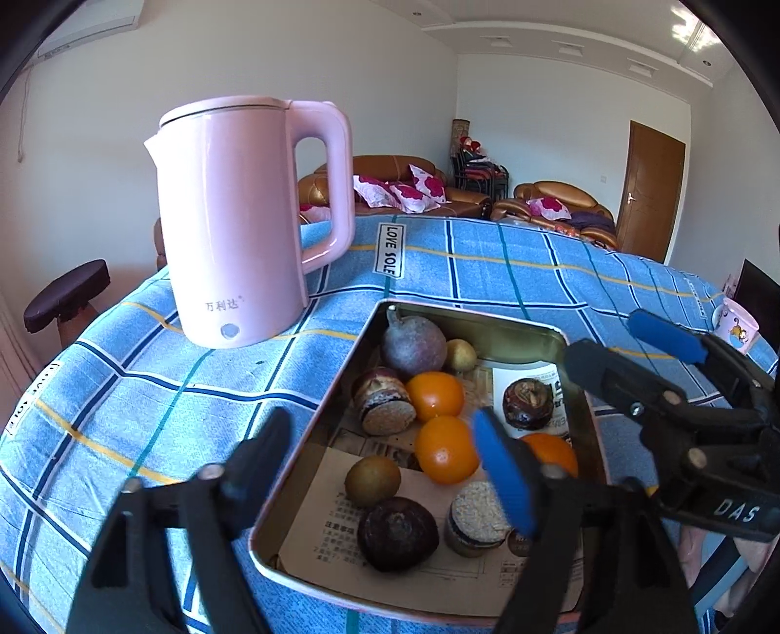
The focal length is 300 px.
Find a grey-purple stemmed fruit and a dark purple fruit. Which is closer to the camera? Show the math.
Grey-purple stemmed fruit: pixel (413, 346), depth ≈ 19.6 cm
Dark purple fruit: pixel (398, 534), depth ≈ 10.6 cm
Depths: 10.6 < 19.6
Closer to the camera: dark purple fruit
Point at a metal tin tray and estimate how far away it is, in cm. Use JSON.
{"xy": [312, 429], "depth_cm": 12.9}
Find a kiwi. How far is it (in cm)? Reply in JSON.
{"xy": [373, 481], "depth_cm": 13.0}
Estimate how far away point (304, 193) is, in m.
2.161
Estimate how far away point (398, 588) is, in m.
0.100
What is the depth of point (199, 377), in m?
0.207
